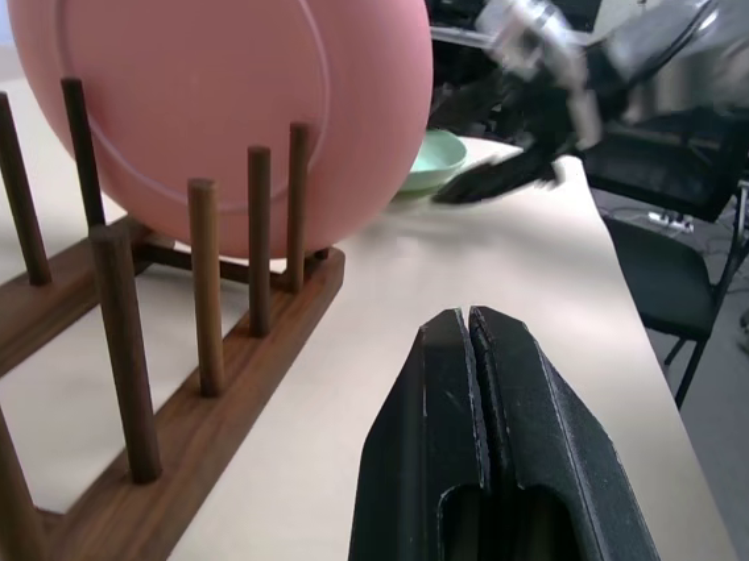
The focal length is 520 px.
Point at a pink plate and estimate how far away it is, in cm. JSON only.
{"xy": [199, 58], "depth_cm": 21.2}
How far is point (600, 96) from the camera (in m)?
0.349
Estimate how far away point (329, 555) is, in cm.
15.9
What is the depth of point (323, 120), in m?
0.214
